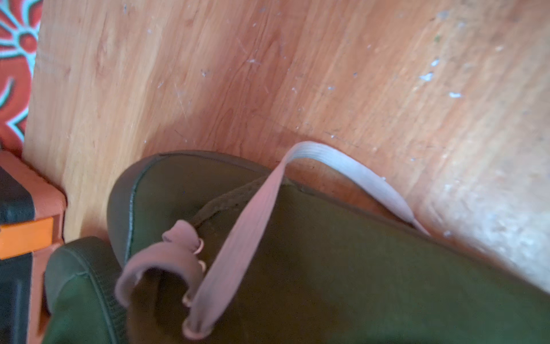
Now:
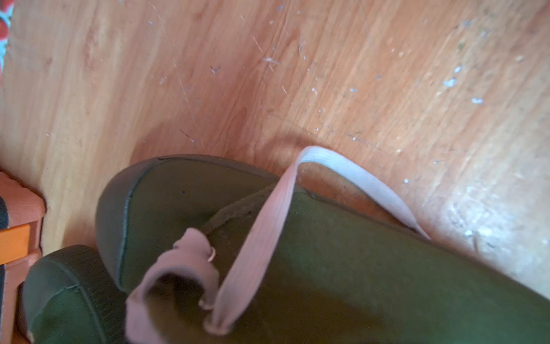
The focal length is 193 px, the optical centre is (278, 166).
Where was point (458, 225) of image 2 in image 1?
[436, 224]
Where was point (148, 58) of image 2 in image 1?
[147, 64]
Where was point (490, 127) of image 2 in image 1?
[469, 123]
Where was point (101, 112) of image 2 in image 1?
[110, 115]
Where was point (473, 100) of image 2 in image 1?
[450, 94]
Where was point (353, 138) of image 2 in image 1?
[331, 135]
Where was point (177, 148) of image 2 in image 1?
[173, 147]
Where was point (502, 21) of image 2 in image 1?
[481, 11]
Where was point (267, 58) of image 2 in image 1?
[251, 59]
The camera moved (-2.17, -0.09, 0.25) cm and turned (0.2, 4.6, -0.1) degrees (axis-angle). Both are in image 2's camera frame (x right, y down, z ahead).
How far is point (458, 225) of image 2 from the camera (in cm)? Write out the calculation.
In image 1: (436, 224)
Lens distortion: small
With the camera's turn undone = (436, 224) rotated by (-0.2, -4.6, 0.1) degrees = (412, 222)
Shift in x = 412 - 458 = -46 px
Pixels from centre = 412 - 278 = 134 px
Depth = (focal length × move right - pixels from centre × move ahead) / shift = (193 × (-2.17) - 134 × 0.25) / (-46) = (-418.81 - 33.5) / (-46) = -452.31 / (-46) = 9.8 cm
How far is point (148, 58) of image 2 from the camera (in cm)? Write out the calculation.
In image 1: (147, 64)
Lens distortion: small, but non-square pixels can throw off triangulation
Depth ≈ 16.0 cm
